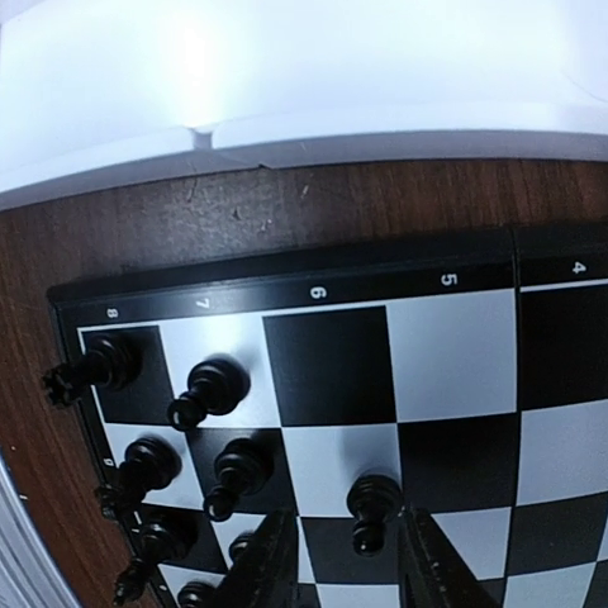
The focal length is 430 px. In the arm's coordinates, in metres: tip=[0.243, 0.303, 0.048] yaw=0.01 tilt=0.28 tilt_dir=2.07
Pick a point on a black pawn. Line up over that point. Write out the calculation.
Black pawn: pixel (375, 494)
Going straight down, the gripper lands at: (355, 492)
Gap right in the picture ~ 0.005 m
Gap up in the picture ~ 0.000 m
Picture right, in the arm's axes = (cos(yaw), sin(yaw)) = (cos(0.01), sin(0.01)) = (1.000, 0.010)
Picture up, in the arm's axes = (-sin(yaw), cos(yaw)) = (-0.010, 1.000)
Move = gap right * picture right + gap up * picture up = 0.005 * (1.000, 0.010) + 0.000 * (-0.010, 1.000) = (0.005, 0.000) m
Goal = tip + move = (0.243, 0.303) + (0.005, 0.000) = (0.248, 0.303) m
Distance to move = sqrt(0.005**2 + 0.000**2) = 0.005 m
Lined up already (within 0.02 m)? 0.005 < 0.02, so yes
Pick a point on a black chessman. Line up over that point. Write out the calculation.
Black chessman: pixel (217, 380)
Going straight down, the gripper lands at: (355, 492)
Gap right in the picture ~ -0.036 m
Gap up in the picture ~ 0.032 m
Picture right, in the arm's axes = (cos(yaw), sin(yaw)) = (cos(0.01), sin(0.01)) = (1.000, 0.010)
Picture up, in the arm's axes = (-sin(yaw), cos(yaw)) = (-0.010, 1.000)
Move = gap right * picture right + gap up * picture up = -0.036 * (1.000, 0.010) + 0.032 * (-0.010, 1.000) = (-0.036, 0.032) m
Goal = tip + move = (0.243, 0.303) + (-0.036, 0.032) = (0.207, 0.335) m
Distance to move = sqrt((-0.036)**2 + 0.032**2) = 0.048 m
Lined up already (within 0.02 m)? 0.048 >= 0.02, so no
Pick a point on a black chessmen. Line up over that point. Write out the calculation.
Black chessmen: pixel (110, 361)
Going straight down, the gripper lands at: (355, 492)
Gap right in the picture ~ -0.070 m
Gap up in the picture ~ 0.036 m
Picture right, in the arm's axes = (cos(yaw), sin(yaw)) = (cos(0.01), sin(0.01)) = (1.000, 0.010)
Picture up, in the arm's axes = (-sin(yaw), cos(yaw)) = (-0.010, 1.000)
Move = gap right * picture right + gap up * picture up = -0.070 * (1.000, 0.010) + 0.036 * (-0.010, 1.000) = (-0.070, 0.035) m
Goal = tip + move = (0.243, 0.303) + (-0.070, 0.035) = (0.173, 0.338) m
Distance to move = sqrt((-0.070)**2 + 0.035**2) = 0.078 m
Lined up already (within 0.02 m)? 0.078 >= 0.02, so no
